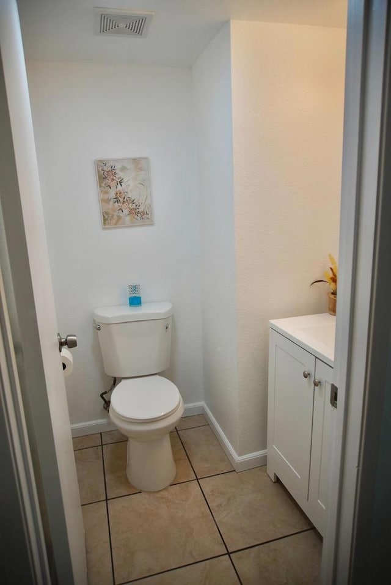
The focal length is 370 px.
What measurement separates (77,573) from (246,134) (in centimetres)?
175

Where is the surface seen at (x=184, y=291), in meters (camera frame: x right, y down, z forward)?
(-0.07, 0.00, 2.37)

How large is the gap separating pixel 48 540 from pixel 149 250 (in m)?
1.64

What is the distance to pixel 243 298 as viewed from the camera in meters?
1.83

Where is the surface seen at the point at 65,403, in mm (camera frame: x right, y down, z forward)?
(-486, 416, 1374)

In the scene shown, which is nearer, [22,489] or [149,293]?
[22,489]

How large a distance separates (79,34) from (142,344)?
5.12ft

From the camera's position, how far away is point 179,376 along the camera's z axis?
2500 millimetres

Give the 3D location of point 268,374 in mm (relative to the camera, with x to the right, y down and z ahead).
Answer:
(380, 426, 1910)

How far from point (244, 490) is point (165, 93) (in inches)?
86.3

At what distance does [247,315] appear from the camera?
6.09 ft

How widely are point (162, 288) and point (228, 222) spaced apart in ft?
2.29

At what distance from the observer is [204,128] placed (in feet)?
6.59

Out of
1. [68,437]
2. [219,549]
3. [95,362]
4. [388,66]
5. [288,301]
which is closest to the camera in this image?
[388,66]

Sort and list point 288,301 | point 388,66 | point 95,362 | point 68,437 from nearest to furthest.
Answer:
point 388,66 → point 68,437 → point 288,301 → point 95,362

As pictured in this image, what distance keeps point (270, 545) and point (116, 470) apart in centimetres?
90

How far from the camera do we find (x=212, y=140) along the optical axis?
192cm

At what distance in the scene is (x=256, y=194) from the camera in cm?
175

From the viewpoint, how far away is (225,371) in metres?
2.08

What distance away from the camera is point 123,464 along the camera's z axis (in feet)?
6.86

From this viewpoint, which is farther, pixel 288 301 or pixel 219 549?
pixel 288 301

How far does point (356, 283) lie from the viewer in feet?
2.53

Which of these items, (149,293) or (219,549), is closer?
(219,549)
